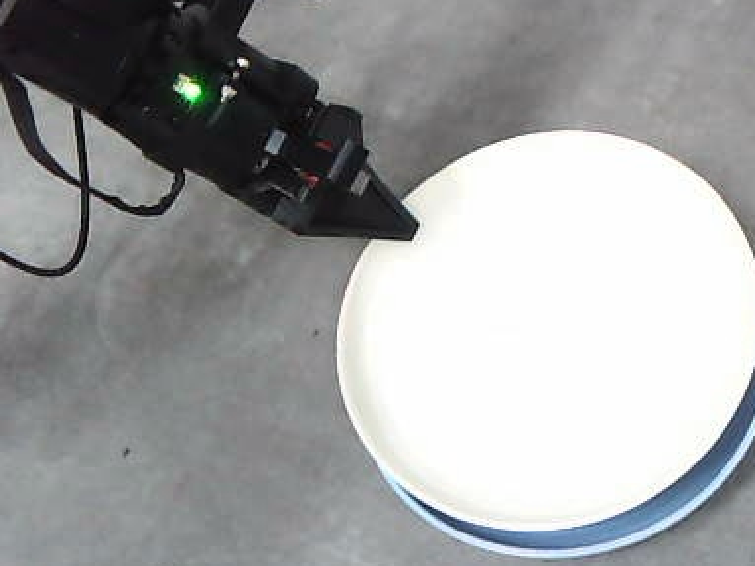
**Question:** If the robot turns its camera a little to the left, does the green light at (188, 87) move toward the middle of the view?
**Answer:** yes

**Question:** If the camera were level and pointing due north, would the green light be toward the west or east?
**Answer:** west

